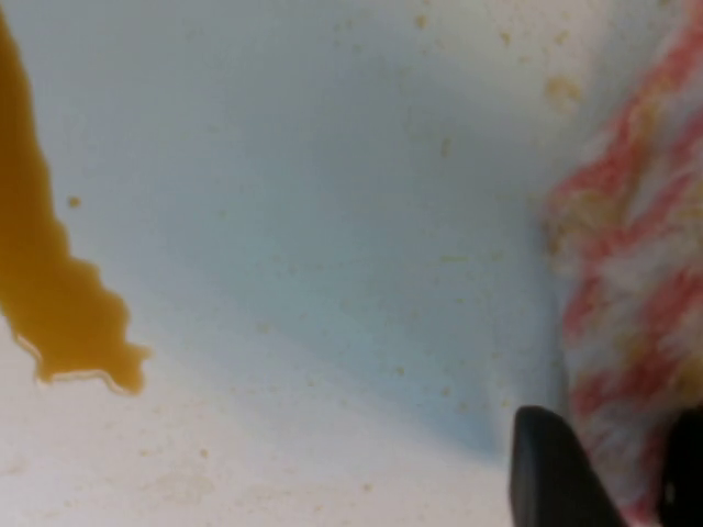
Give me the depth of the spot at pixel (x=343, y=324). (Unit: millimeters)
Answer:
148 millimeters
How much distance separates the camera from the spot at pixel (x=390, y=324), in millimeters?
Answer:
147 millimeters
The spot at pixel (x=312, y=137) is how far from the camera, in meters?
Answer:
0.145 meters
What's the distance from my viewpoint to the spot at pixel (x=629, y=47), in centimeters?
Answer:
13.9 centimeters
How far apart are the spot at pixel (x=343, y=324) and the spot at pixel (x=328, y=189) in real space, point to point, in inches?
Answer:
1.2 inches
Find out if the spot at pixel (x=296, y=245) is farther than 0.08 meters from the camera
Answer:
yes
